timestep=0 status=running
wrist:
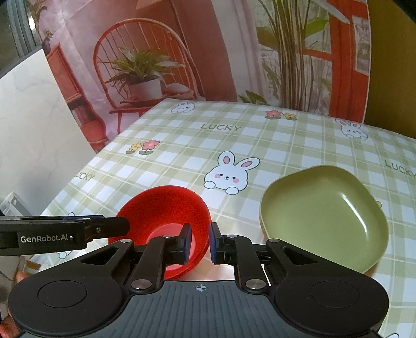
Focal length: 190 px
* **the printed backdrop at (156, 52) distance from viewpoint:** 0.534 m.
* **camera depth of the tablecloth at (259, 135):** 0.389 m.
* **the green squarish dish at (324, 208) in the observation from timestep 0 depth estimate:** 0.217 m.
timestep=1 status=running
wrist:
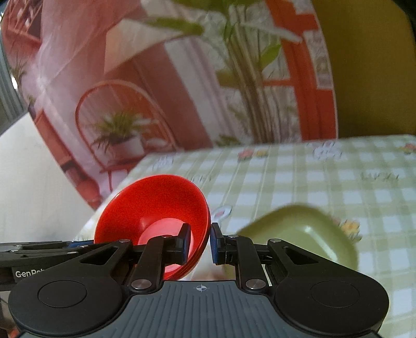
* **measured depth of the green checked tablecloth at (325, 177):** 0.327 m.
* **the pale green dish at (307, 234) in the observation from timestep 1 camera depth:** 0.230 m.
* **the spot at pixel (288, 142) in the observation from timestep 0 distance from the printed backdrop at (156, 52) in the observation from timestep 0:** 0.500 m.
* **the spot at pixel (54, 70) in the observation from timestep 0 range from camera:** 0.672 m.
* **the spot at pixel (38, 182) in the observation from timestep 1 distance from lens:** 0.925 m.
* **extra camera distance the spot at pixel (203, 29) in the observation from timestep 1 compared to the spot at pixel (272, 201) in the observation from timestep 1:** 0.052 m.
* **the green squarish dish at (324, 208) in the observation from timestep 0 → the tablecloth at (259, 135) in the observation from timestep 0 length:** 0.218 m.
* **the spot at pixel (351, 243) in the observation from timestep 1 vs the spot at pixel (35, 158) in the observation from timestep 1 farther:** The spot at pixel (35, 158) in the observation from timestep 1.
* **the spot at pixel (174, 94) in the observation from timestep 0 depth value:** 0.666 m.
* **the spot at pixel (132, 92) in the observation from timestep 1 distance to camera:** 0.568 m.
